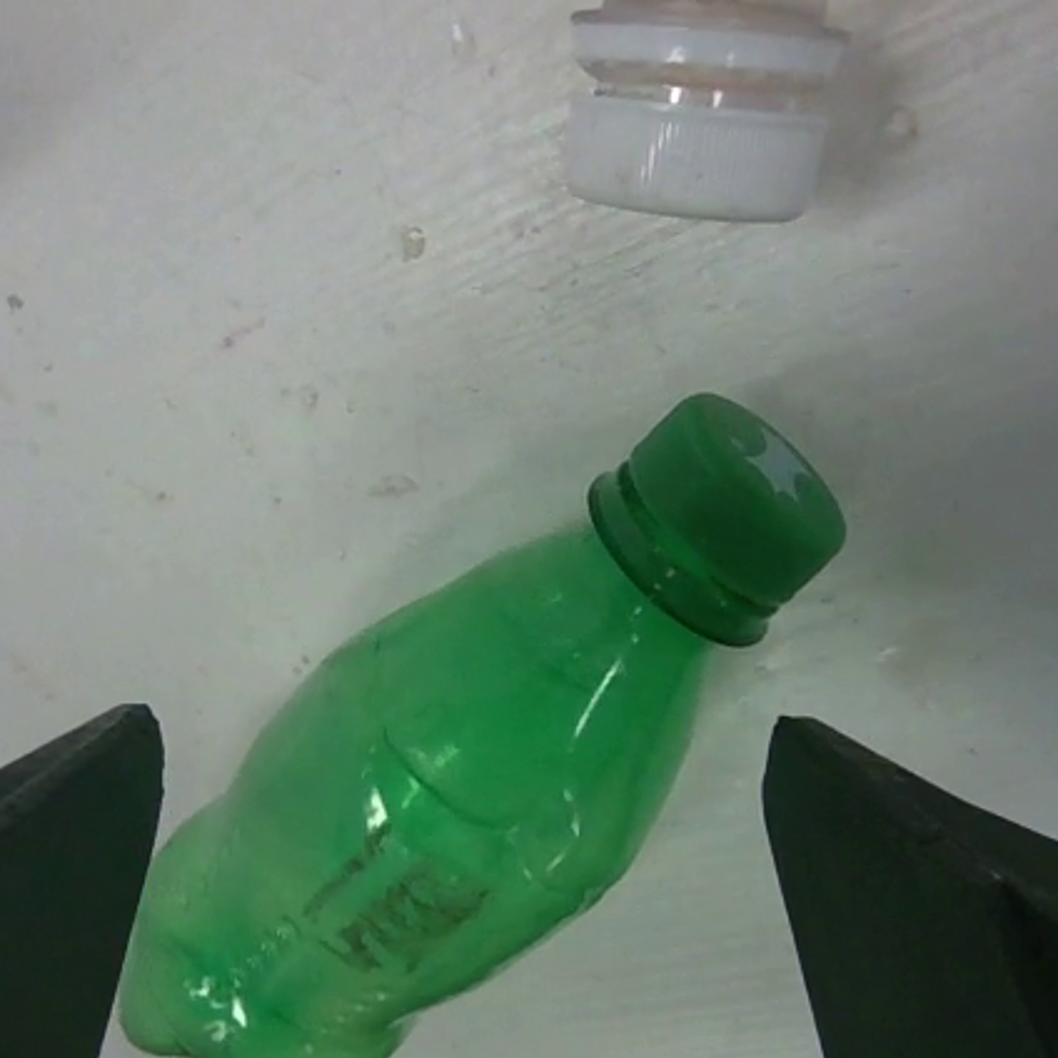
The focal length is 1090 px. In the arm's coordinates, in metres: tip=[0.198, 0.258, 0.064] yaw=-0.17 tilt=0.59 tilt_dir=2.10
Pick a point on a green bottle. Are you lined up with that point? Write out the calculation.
Green bottle: pixel (427, 822)
Spot straight below the gripper: (477, 711)
Gap right in the image ~ -0.004 m
Gap up in the image ~ -0.017 m
Image right, in the arm's axes = (cos(yaw), sin(yaw)) = (cos(-0.17), sin(-0.17)) = (0.986, -0.169)
Image up, in the arm's axes = (-sin(yaw), cos(yaw)) = (0.169, 0.986)
Move = gap right * image right + gap up * image up = -0.004 * (0.986, -0.169) + (-0.017) * (0.169, 0.986) = (-0.007, -0.016) m
New position = tip + move = (0.198, 0.258) + (-0.007, -0.016) = (0.191, 0.242) m
Distance to move = sqrt((-0.007)**2 + (-0.016)**2) = 0.017 m
Lined up (within 0.02 m)? 0.017 < 0.02, so yes
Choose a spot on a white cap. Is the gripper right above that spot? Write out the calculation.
White cap: pixel (714, 160)
Spot straight below the gripper: (477, 711)
Gap right in the image ~ 0.026 m
Gap up in the image ~ 0.072 m
Image right, in the arm's axes = (cos(yaw), sin(yaw)) = (cos(-0.17), sin(-0.17)) = (0.986, -0.169)
Image up, in the arm's axes = (-sin(yaw), cos(yaw)) = (0.169, 0.986)
Move = gap right * image right + gap up * image up = 0.026 * (0.986, -0.169) + 0.072 * (0.169, 0.986) = (0.038, 0.067) m
New position = tip + move = (0.198, 0.258) + (0.038, 0.067) = (0.236, 0.325) m
Distance to move = sqrt(0.038**2 + 0.067**2) = 0.077 m
Lined up (within 0.02 m)? 0.077 >= 0.02, so no
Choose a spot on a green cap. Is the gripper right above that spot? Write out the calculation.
Green cap: pixel (714, 510)
Spot straight below the gripper: (477, 711)
Gap right in the image ~ 0.028 m
Gap up in the image ~ 0.030 m
Image right, in the arm's axes = (cos(yaw), sin(yaw)) = (cos(-0.17), sin(-0.17)) = (0.986, -0.169)
Image up, in the arm's axes = (-sin(yaw), cos(yaw)) = (0.169, 0.986)
Move = gap right * image right + gap up * image up = 0.028 * (0.986, -0.169) + 0.030 * (0.169, 0.986) = (0.033, 0.025) m
New position = tip + move = (0.198, 0.258) + (0.033, 0.025) = (0.231, 0.283) m
Distance to move = sqrt(0.033**2 + 0.025**2) = 0.041 m
Lined up (within 0.02 m)? 0.041 >= 0.02, so no
